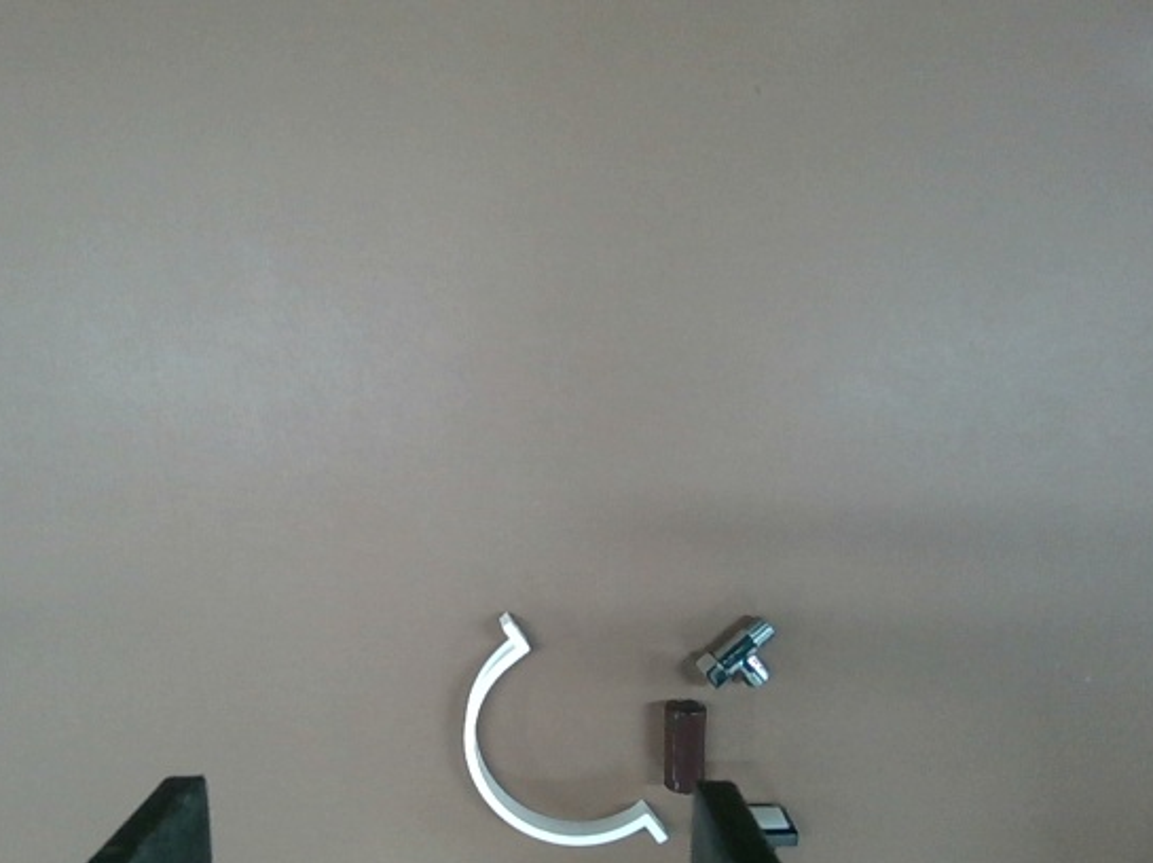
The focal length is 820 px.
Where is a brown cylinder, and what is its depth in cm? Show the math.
Position in the image: (686, 718)
Edge pixels: (685, 701), (685, 792)
Size in pixels = 792 - 701 = 91 px
Physical size ≈ 6.5 cm
Depth = focal length · physical size / size in pixels = 820 · 6.5 / 91 = 58.6 cm
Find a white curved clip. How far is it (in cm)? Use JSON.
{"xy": [637, 819], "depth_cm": 59.4}
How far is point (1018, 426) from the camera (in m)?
0.582
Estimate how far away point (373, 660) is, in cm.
59.9
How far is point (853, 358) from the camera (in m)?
0.577
